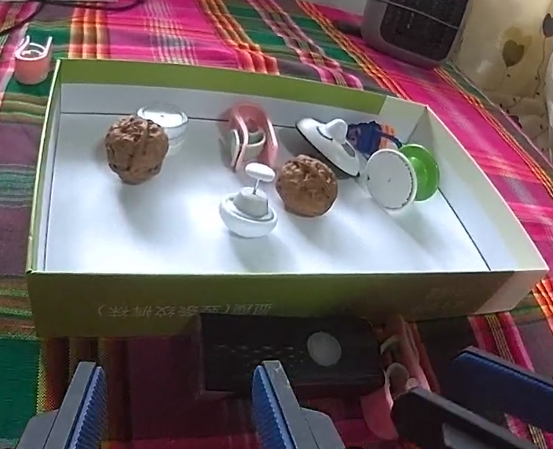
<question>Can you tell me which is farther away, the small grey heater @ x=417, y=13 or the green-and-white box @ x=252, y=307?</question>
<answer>The small grey heater</answer>
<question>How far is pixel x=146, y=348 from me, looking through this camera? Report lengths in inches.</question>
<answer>5.9 inches</answer>
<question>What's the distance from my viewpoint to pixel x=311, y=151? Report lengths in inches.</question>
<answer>10.6 inches</answer>
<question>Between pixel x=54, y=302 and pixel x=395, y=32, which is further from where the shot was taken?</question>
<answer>Pixel x=395, y=32</answer>
